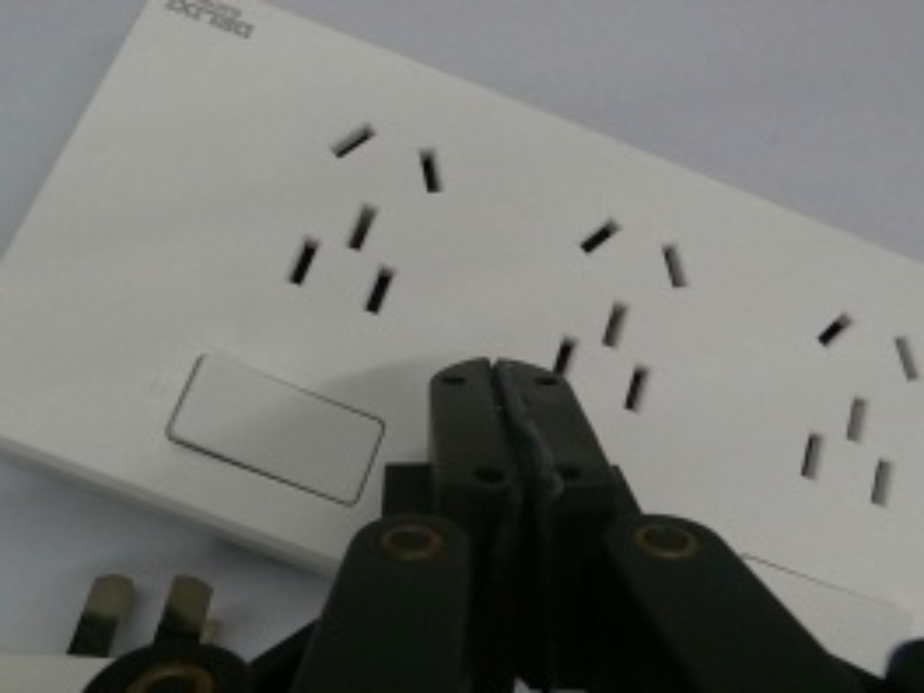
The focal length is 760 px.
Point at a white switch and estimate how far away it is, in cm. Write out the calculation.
Position in the image: (264, 425)
Opposite edges: (186, 393), (368, 464)
Apparent span = √((368 - 186)² + (464 - 393)²) = 195 px
Real span ≈ 2.9 cm
Depth = focal length · real span / apparent span = 760 · 2.9 / 195 = 11.3 cm
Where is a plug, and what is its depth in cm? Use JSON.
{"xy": [22, 691], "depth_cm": 9.4}
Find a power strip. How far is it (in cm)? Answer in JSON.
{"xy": [320, 225], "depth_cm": 12.1}
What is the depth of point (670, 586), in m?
0.07
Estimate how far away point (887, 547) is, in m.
0.12
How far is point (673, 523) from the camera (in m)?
0.08
